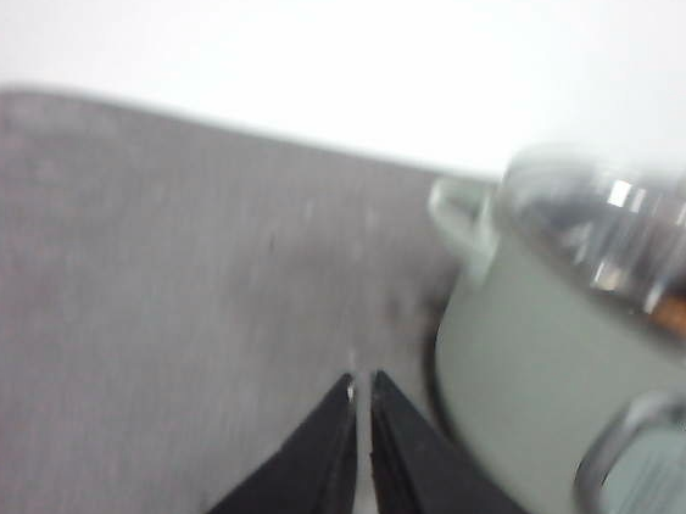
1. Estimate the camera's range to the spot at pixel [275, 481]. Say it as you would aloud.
eight centimetres
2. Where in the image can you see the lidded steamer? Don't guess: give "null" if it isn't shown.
[539, 367]
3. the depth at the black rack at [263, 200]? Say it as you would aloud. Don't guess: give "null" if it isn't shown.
null
